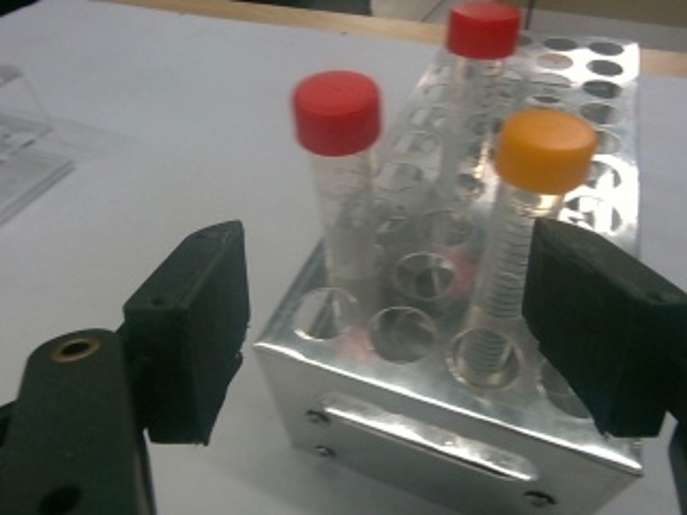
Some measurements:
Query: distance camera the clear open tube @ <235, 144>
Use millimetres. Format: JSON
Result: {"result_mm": null}
